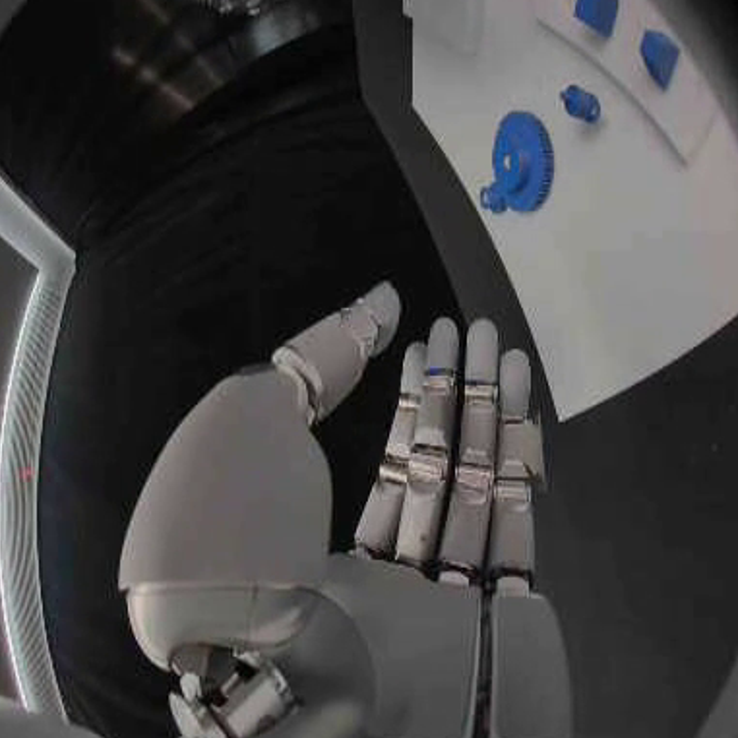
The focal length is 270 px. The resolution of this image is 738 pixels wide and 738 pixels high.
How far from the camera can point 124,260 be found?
96.4 centimetres

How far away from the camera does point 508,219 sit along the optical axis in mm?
192

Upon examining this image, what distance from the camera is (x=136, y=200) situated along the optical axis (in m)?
1.076

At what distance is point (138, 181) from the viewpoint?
106.9 centimetres

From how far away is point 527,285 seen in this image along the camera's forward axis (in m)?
0.190

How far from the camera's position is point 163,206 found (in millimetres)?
1039

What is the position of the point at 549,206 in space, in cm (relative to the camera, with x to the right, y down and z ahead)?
(12.0, -8.8, 14.4)

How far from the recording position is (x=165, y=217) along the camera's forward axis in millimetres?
1014

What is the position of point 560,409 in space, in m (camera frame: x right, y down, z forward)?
(0.147, 0.021, 0.174)

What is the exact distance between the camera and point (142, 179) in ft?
3.522

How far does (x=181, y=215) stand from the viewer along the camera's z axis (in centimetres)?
100.2
